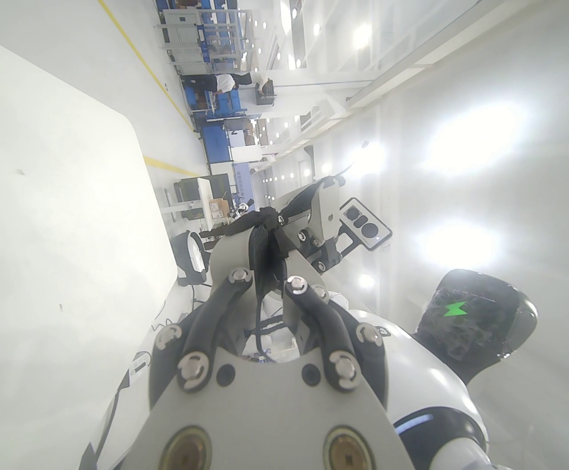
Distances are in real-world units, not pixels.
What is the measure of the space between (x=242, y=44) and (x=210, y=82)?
1.10 m

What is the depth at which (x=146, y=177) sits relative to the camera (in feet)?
2.35

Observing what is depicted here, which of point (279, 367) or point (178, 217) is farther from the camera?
point (178, 217)

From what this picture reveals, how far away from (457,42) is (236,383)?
4.71 metres

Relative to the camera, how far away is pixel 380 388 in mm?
63

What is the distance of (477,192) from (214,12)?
5614 millimetres

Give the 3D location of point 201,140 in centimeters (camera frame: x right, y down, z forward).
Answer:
(-210.2, -269.5, 577.2)

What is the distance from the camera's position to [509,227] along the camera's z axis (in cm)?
264.2

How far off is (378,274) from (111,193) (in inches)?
201.26

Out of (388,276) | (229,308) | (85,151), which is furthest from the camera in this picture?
(388,276)

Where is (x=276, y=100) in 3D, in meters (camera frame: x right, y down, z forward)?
(0.066, -3.425, 5.123)

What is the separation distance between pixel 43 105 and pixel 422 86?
4.74 metres

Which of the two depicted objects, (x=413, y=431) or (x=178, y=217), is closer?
(x=413, y=431)

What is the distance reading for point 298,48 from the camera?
4.79 m

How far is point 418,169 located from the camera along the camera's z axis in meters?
3.55

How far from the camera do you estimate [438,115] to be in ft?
10.43

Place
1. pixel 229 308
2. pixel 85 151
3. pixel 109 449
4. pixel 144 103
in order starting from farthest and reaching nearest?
pixel 144 103 > pixel 109 449 > pixel 85 151 > pixel 229 308

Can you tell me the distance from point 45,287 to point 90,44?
8.166 feet

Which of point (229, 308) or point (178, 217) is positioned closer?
point (229, 308)

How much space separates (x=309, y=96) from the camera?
5135 millimetres

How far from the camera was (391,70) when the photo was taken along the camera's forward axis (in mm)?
3604

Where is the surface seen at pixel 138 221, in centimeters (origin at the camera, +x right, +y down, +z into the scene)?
(-41.2, -3.5, 60.1)

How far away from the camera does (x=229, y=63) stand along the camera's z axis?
4.61 meters
